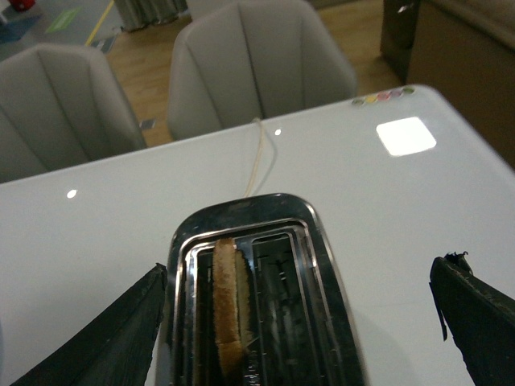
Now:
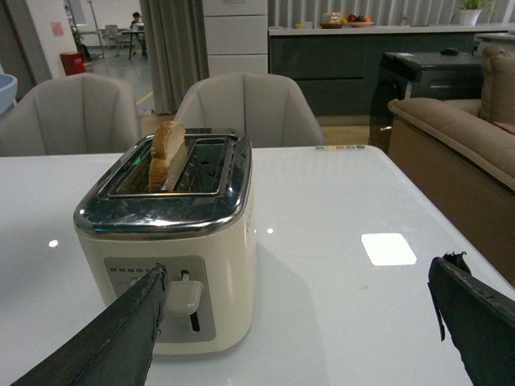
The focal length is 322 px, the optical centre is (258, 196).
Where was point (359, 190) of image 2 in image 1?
[425, 173]
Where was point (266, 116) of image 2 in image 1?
[279, 59]
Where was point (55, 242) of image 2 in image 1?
hidden
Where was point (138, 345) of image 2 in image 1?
on the gripper
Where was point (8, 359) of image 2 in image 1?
out of view
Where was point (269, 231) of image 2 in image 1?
hidden
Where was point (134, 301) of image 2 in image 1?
on the gripper
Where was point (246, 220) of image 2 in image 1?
out of view
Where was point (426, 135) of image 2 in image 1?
[467, 24]
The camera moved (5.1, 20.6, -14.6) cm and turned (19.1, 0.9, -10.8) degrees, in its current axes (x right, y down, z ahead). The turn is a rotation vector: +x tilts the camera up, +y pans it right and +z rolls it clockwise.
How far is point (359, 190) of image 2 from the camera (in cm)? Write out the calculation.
In image 1: (425, 173)
Lens distortion: small
With the camera's turn undone = (425, 173) rotated by (-19.1, -0.9, 10.8) degrees = (418, 315)
Disparity in y = 315 - 190 = 125 px
Pixels from centre = 315 - 196 = 119 px
Depth = (focal length × move down - pixels from centre × move ahead) / disparity = (322 × 20.6 - 119 × (-14.6)) / 125 = (6633.2 - (-1737.4)) / 125 = 8370.6 / 125 = 67.0 cm
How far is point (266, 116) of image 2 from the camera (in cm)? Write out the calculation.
In image 1: (279, 59)
Lens distortion: small
With the camera's turn undone = (279, 59) rotated by (-19.1, -0.9, 10.8) degrees = (286, 179)
Disparity in y = 179 - 116 = 63 px
Pixels from centre = 179 - 196 = -17 px
Depth = (focal length × move down - pixels from centre × move ahead) / disparity = (322 × 20.6 - (-17) × (-14.6)) / 63 = (6633.2 - 248.2) / 63 = 6385 / 63 = 101.3 cm
